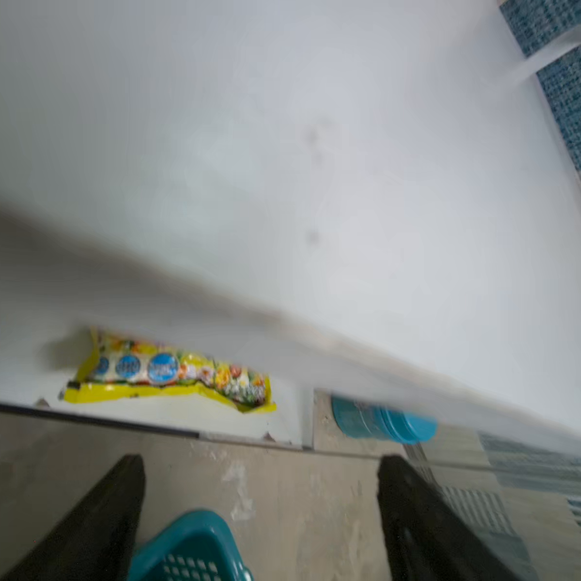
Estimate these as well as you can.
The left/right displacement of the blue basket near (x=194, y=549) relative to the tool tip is 5.1 centimetres to the left.
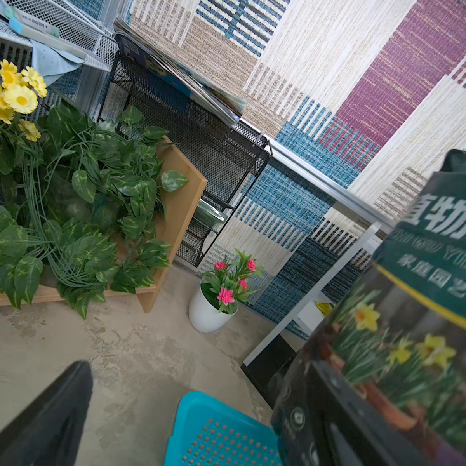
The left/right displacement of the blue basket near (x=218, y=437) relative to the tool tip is 2.1 centimetres to the right.
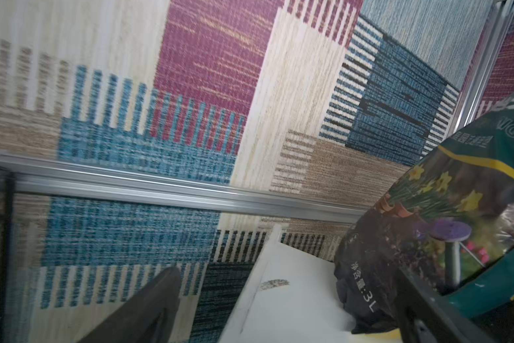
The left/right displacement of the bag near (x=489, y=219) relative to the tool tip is 15.7 centimetres to the right.
